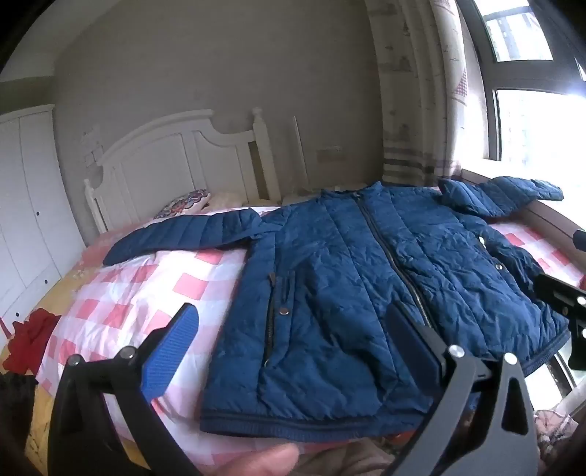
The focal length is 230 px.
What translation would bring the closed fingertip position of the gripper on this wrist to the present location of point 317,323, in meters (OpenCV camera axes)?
(0.031, 0.061, 0.124)

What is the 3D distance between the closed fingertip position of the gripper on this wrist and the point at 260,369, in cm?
13.2

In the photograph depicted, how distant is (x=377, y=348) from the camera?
194 millimetres

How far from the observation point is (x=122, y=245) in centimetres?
47.5

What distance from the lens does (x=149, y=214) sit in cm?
133.6

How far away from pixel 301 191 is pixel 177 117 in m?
0.914

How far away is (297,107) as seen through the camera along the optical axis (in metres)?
1.135

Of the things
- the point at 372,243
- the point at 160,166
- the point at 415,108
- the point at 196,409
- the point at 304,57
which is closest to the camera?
the point at 196,409

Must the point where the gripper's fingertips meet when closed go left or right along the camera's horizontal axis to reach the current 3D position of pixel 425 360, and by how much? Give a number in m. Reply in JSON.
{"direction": "right", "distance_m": 0.049}

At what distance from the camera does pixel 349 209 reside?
565 millimetres

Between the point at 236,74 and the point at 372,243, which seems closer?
the point at 372,243

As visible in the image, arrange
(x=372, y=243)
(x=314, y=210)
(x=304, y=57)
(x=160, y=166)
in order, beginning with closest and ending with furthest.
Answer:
(x=372, y=243), (x=314, y=210), (x=304, y=57), (x=160, y=166)

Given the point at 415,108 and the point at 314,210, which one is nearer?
the point at 314,210

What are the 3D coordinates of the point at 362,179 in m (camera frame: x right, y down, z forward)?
(0.454, -0.398, 1.346)

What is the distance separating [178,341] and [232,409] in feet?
0.449

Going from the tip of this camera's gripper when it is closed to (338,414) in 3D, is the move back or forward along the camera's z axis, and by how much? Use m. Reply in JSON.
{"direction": "forward", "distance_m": 0.022}

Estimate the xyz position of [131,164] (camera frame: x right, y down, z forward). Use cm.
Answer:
(-108.1, -52.8, 118.1)

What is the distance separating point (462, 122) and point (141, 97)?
172.9 centimetres

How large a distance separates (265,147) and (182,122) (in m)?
0.548

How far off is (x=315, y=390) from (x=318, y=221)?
1.346 ft

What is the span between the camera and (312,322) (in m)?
0.259

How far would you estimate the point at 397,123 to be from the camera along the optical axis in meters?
0.920

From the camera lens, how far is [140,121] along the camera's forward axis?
3.532 feet

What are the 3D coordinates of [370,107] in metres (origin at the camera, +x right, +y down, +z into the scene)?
(0.476, -0.818, 1.126)

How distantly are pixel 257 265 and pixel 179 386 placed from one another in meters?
0.249

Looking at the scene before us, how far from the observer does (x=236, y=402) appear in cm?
17.2
